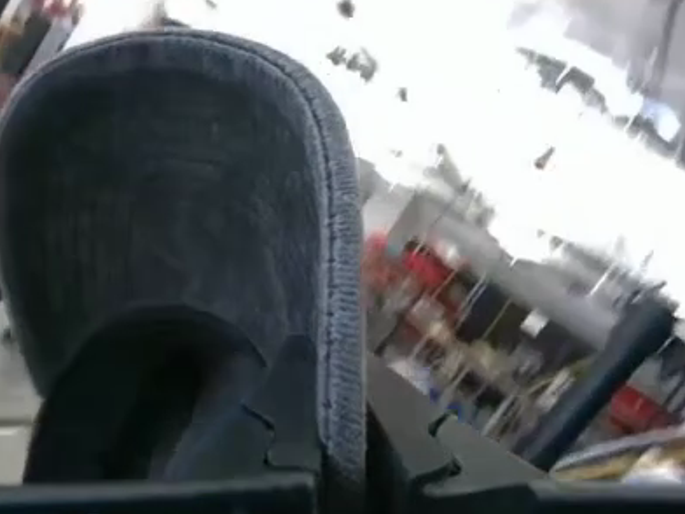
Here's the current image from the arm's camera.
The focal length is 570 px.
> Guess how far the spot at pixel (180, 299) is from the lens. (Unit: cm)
15.9 cm
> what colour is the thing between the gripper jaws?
dark grey-blue
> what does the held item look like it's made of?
stitched fabric
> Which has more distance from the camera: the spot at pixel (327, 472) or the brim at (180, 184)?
the brim at (180, 184)
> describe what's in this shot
A gripper's dark jaws are closed on the edge of a curved, cap-like item, with a tilted, blurry, cluttered room and very bright overexposed areas behind it.
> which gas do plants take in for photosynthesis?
carbon dioxide
